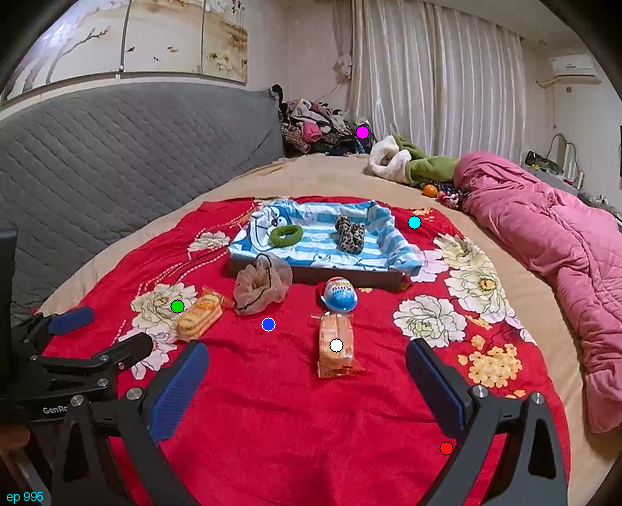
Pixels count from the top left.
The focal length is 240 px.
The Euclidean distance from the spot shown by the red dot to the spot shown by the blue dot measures 268 millimetres.
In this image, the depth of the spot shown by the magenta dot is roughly 2117 millimetres.
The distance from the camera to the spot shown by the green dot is 332 millimetres.
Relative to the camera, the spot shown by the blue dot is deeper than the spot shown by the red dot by 160 millimetres.
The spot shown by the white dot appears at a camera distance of 249 millimetres.
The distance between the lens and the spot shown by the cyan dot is 540 millimetres.
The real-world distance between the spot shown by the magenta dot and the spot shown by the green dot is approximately 2440 millimetres.
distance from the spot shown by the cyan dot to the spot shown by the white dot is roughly 422 millimetres
